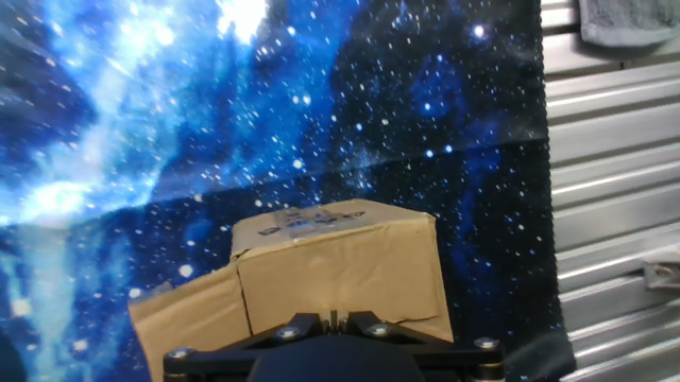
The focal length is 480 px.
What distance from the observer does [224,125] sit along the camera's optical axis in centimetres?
36.4

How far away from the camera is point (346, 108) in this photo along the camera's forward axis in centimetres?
38.6

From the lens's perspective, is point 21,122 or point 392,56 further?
point 392,56

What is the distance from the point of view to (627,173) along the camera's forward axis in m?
0.462

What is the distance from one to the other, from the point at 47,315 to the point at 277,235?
210mm

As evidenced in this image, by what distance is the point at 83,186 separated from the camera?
0.345 metres

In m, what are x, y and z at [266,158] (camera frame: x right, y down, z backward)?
(-0.060, -0.022, -0.374)

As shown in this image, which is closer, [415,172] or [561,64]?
[415,172]

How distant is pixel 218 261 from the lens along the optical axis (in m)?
0.372

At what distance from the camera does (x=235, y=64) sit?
1.188 feet

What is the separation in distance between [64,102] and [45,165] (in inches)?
1.81

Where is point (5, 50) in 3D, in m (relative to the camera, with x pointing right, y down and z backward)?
(-0.229, -0.093, -0.325)

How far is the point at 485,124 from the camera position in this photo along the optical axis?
41.7 cm

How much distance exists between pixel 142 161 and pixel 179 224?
2.08 inches

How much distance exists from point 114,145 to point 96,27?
3.28 inches

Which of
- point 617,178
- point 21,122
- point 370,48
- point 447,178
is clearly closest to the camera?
point 21,122

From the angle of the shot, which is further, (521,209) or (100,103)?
(521,209)

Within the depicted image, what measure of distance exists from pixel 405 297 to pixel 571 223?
0.270 meters

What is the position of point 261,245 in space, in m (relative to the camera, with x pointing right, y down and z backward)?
(-0.039, 0.028, -0.231)

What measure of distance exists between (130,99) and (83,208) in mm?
85

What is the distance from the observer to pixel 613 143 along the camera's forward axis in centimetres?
45.4

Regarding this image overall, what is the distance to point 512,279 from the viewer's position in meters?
0.437

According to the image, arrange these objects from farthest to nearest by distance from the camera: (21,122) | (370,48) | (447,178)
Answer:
(447,178) → (370,48) → (21,122)
